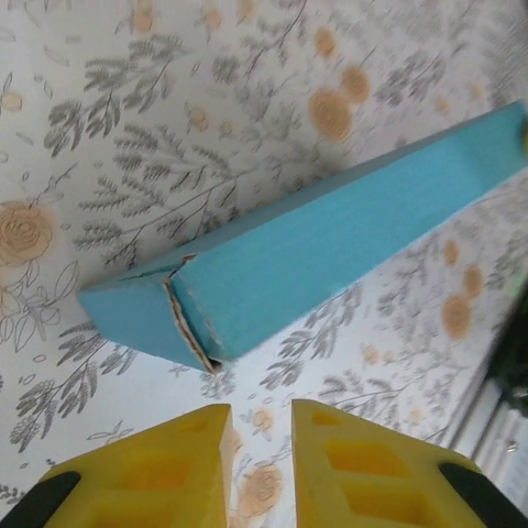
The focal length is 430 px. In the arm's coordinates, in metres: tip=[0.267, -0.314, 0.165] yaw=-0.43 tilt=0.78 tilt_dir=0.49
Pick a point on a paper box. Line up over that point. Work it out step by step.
Paper box: pixel (197, 307)
Spot straight below the gripper: (110, 368)
Offset right in the image ≈ -0.009 m, after correcting for the viewing angle (in raw pixels, the point is right of the landing spot)
Offset up in the image ≈ 0.026 m
Image right, in the arm's axes = (cos(yaw), sin(yaw)) = (cos(-0.43), sin(-0.43)) = (0.909, -0.417)
Image up, in the arm's axes = (-sin(yaw), cos(yaw)) = (0.417, 0.909)
Move = offset right × image right + offset up × image up = -0.009 × (0.909, -0.417) + 0.026 × (0.417, 0.909) = (0.003, 0.027) m
Goal = tip + move = (0.267, -0.314) + (0.003, 0.027) = (0.270, -0.287) m
Length of the move = √(0.003² + 0.027²) = 0.027 m
Lined up before moving (within 0.02 m)? 0.027 ≥ 0.02, so no
